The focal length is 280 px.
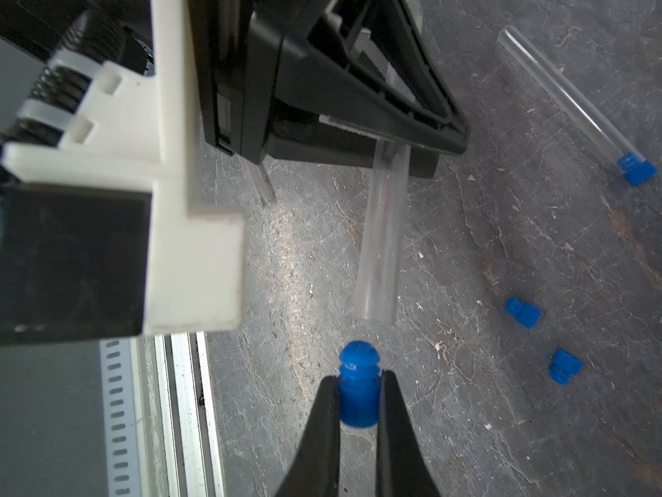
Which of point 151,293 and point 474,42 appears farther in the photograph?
point 474,42

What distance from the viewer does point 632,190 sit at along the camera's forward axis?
19.7 cm

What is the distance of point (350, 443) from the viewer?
23.8cm

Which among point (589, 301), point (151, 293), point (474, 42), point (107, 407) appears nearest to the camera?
point (151, 293)

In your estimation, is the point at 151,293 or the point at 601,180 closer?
the point at 151,293

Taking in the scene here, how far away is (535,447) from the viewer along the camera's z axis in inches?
7.90

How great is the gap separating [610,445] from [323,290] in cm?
23.8

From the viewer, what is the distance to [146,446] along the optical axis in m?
0.295

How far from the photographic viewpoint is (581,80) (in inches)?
8.44

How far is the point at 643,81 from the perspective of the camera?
0.202 metres

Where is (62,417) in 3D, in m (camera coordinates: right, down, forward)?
(-0.288, 0.170, 0.327)

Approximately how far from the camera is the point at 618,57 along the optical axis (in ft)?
0.683

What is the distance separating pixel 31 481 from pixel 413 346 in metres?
0.431

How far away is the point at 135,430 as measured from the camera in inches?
11.82

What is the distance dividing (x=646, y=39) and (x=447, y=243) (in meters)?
0.224

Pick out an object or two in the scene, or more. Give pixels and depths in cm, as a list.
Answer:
- blurred white bracket [165,172]: 6.1 cm
- stopper [359,399]: 8.8 cm

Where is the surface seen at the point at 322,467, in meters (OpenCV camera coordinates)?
(-0.002, 0.047, 0.066)

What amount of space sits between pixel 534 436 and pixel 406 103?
24.4 centimetres
